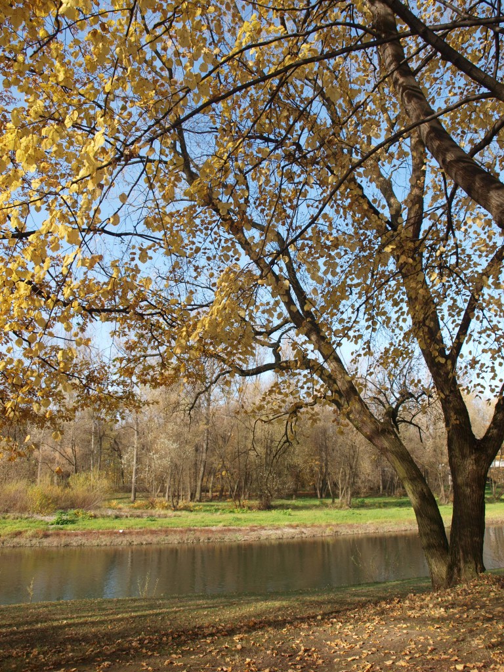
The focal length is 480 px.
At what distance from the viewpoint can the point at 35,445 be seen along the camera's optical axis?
508 centimetres

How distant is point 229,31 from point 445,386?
18.1 ft

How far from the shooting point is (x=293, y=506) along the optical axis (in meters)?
33.0

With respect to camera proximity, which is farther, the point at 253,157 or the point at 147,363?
the point at 147,363

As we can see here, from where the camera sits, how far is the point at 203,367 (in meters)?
8.35

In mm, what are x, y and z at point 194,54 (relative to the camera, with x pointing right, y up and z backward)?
(-380, 1865, -3162)

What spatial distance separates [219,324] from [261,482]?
1013 inches

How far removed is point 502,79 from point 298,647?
695cm

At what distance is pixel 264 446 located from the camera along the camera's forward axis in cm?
2819

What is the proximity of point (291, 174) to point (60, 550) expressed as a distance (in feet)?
65.7

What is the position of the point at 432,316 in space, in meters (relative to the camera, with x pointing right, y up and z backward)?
(2.54, 0.27, -6.73)

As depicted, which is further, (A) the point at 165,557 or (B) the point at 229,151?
(A) the point at 165,557

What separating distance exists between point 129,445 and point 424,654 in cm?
3747

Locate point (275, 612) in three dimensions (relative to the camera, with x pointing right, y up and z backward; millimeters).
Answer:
(353, -4078, -7047)

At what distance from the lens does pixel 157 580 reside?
1416 cm

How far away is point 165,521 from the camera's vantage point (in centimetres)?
2497

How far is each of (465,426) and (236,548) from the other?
16.2 m

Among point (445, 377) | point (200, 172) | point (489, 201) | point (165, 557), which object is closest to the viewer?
point (489, 201)

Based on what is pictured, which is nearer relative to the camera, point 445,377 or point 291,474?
point 445,377

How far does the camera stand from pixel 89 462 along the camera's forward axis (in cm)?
3991

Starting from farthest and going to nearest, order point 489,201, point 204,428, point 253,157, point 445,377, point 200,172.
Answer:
1. point 204,428
2. point 445,377
3. point 253,157
4. point 200,172
5. point 489,201

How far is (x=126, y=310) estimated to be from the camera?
6.45 metres

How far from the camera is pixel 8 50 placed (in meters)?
3.73
